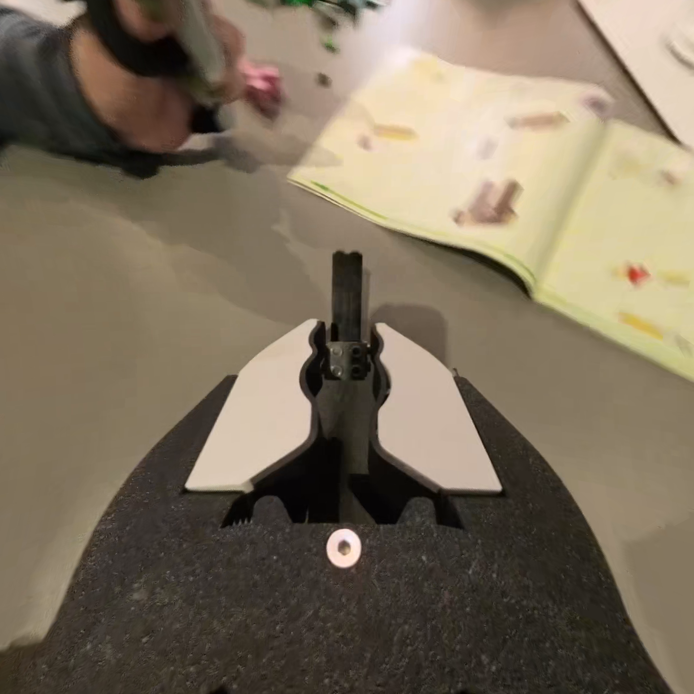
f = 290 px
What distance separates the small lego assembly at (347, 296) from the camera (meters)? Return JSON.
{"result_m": 0.150}
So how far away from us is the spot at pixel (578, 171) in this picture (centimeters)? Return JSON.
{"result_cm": 20.2}
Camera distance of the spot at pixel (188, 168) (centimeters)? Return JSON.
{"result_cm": 22.1}
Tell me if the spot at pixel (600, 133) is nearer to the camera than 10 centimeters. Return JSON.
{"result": false}
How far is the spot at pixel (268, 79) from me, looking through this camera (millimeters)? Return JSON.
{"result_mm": 228}
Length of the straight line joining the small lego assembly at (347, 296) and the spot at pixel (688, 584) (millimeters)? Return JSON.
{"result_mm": 224}
